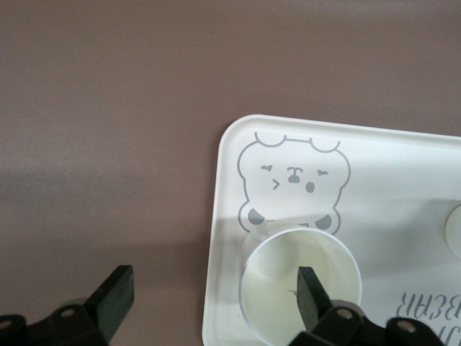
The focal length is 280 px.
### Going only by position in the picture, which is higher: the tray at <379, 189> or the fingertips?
The tray at <379, 189> is higher in the picture.

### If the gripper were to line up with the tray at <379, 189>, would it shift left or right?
It's right for the tray.

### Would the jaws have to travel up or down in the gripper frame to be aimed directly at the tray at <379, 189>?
It's up in the gripper's frame.

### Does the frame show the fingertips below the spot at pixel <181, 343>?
No.

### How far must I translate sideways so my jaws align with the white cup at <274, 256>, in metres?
Estimate: 0.048m right.

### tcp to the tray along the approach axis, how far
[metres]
0.098m from the fingertips.

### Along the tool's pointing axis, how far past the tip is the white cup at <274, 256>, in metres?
0.084m ahead.

